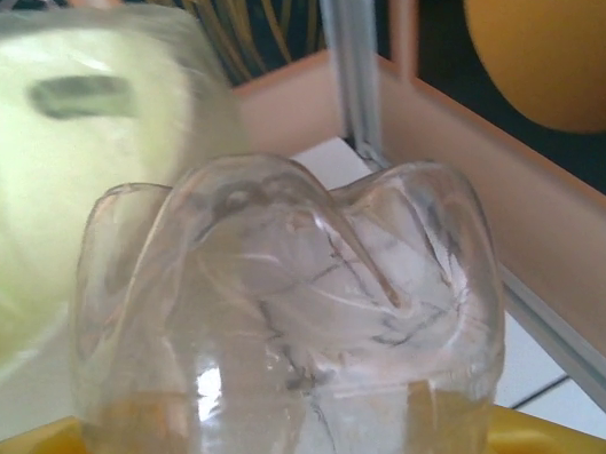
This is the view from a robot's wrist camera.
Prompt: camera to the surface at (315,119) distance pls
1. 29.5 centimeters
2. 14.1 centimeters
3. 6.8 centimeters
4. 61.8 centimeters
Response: 4

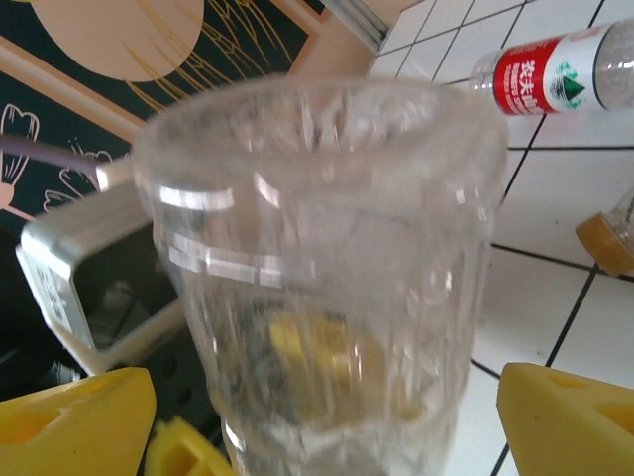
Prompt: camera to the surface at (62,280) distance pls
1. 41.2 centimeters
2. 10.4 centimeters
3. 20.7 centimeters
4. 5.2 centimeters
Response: 2

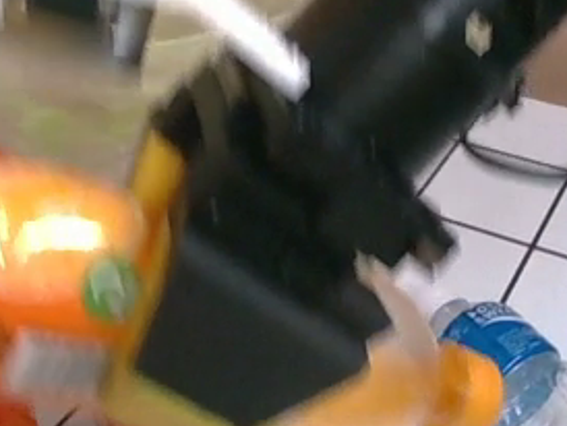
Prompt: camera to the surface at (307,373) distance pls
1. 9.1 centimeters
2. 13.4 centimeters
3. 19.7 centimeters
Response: 3

